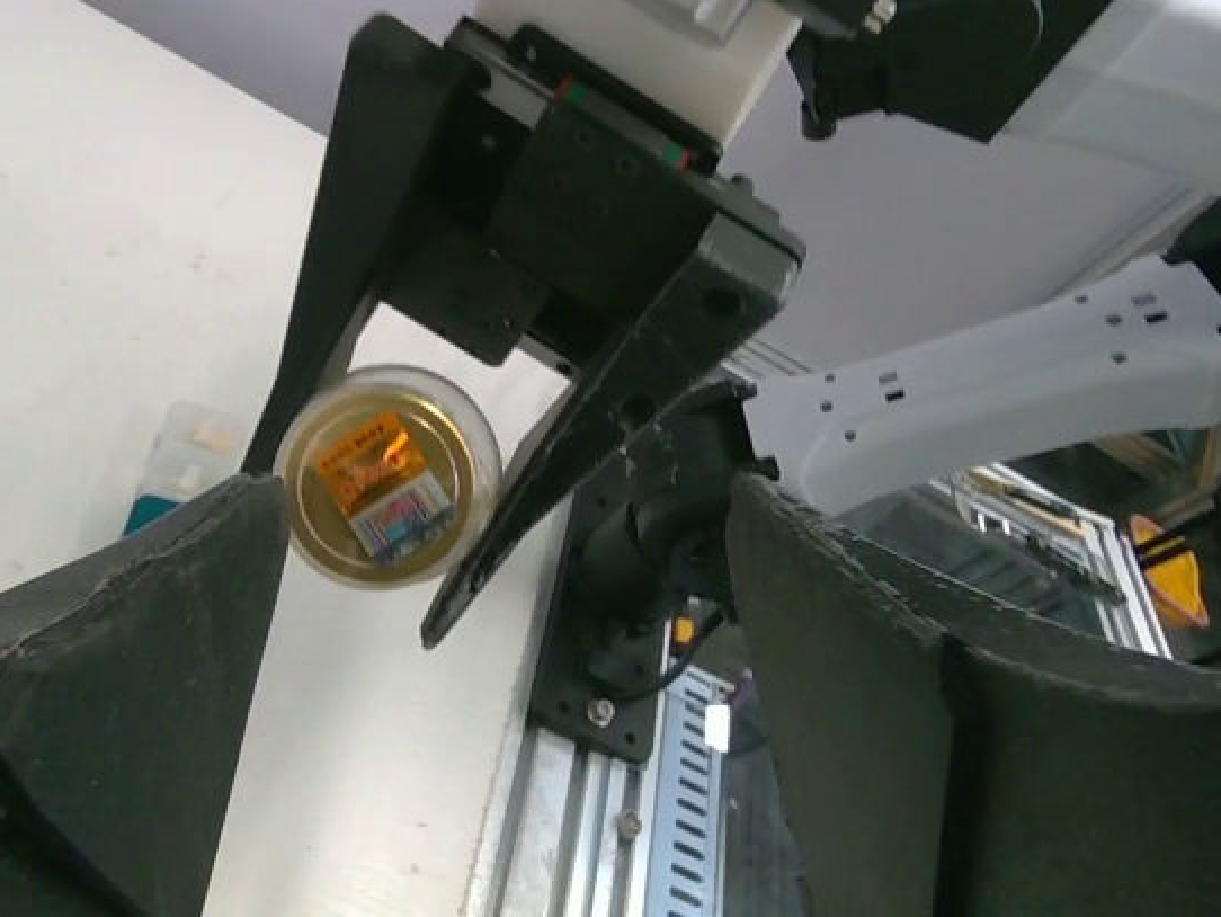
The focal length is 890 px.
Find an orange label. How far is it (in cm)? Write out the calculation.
Location: (377, 456)
Endpoints: (327, 489), (411, 437)
Apparent size = sqrt((411 - 327)^2 + (489 - 437)^2) = 99 px
True size ≈ 1.9 cm
Depth = focal length * true size / apparent size = 890 * 1.9 / 99 = 17.1 cm
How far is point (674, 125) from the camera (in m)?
0.180
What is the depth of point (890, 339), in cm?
72.8
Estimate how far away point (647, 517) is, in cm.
41.8
